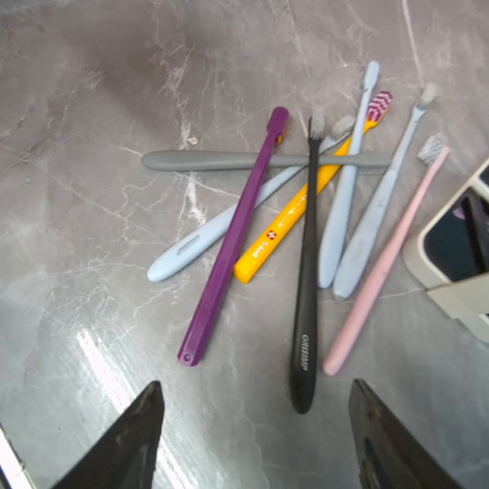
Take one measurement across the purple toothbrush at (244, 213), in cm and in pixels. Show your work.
Real span ≈ 18.2 cm
Edges: (186, 365), (285, 108)
Apparent span = √((285 - 186)² + (365 - 108)²) = 275 px
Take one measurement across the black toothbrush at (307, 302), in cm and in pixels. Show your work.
Real span ≈ 20.2 cm
Edges: (299, 413), (322, 113)
Apparent span = √((322 - 299)² + (413 - 113)²) = 301 px
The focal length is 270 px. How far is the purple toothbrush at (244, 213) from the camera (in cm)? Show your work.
Depth = focal length · real span / apparent span = 270 · 18.2 / 275 = 17.9 cm
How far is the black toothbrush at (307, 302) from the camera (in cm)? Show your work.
Depth = focal length · real span / apparent span = 270 · 20.2 / 301 = 18.1 cm
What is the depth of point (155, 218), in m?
0.20
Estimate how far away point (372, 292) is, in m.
0.17
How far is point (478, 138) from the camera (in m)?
0.22
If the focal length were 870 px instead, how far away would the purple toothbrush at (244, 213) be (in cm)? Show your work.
Depth = focal length · real span / apparent span = 870 · 18.2 / 275 = 57.6 cm
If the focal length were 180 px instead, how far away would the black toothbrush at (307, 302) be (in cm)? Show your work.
Depth = focal length · real span / apparent span = 180 · 20.2 / 301 = 12.1 cm
